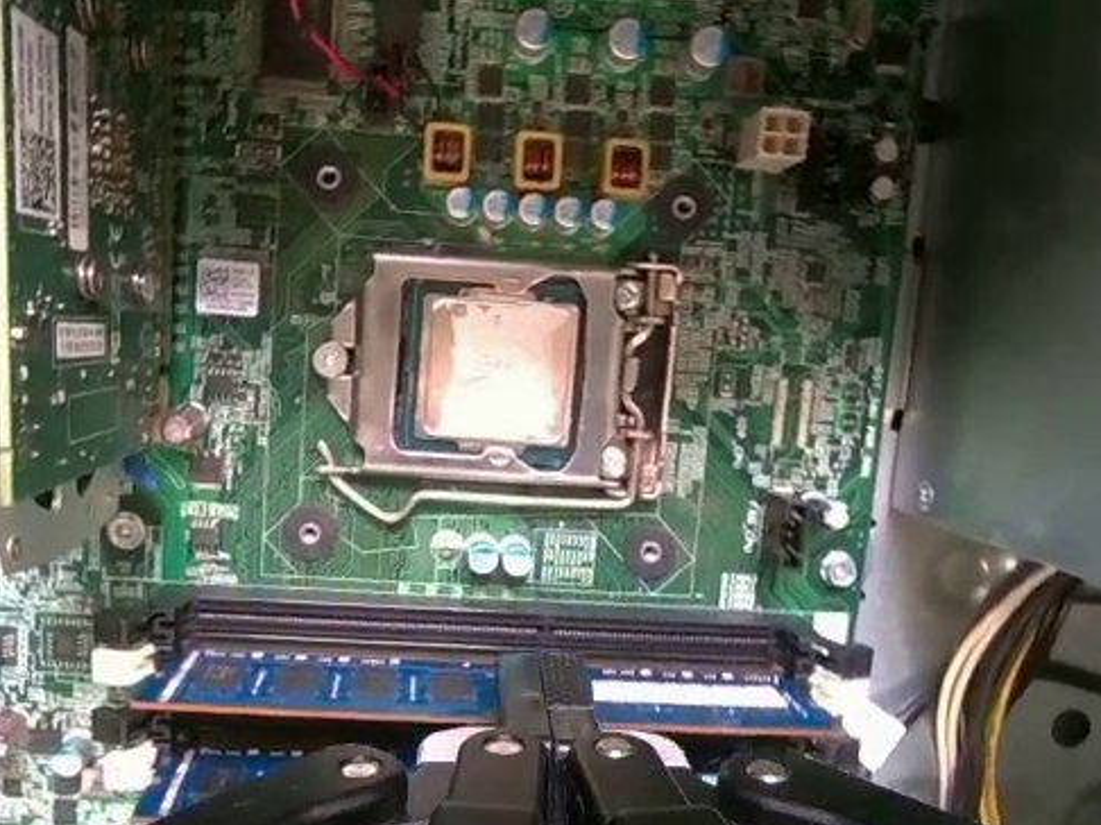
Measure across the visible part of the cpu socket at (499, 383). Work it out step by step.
Actual span ≈ 7.6 cm
Endpoints: (317, 375), (670, 391)
Span in the image = √((670 - 317)² + (391 - 375)²) = 353 px
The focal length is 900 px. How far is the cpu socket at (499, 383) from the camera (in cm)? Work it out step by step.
Depth = focal length · actual span / span in the image = 900 · 7.6 / 353 = 19.4 cm
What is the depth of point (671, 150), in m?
0.19
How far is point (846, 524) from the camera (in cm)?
20.2
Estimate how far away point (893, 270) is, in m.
0.20
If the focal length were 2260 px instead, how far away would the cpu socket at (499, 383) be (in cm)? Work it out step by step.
Depth = focal length · actual span / span in the image = 2260 · 7.6 / 353 = 48.7 cm
